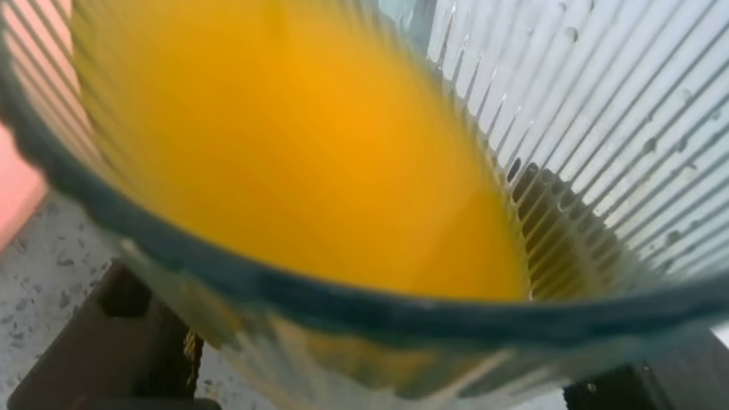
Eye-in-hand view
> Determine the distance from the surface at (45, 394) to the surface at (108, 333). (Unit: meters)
Looks like 0.012 metres.
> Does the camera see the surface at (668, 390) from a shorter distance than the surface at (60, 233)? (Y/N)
Y.
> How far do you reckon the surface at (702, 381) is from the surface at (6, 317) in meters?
Roughly 0.161 metres in a straight line.
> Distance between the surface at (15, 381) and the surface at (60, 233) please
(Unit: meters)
Around 0.044 metres, point to point.
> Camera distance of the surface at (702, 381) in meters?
Depth: 0.074 metres.
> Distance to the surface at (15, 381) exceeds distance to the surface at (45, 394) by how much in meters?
0.063 metres more distance.
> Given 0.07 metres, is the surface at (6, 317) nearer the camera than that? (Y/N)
N.
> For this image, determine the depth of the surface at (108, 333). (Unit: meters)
That's 0.073 metres.
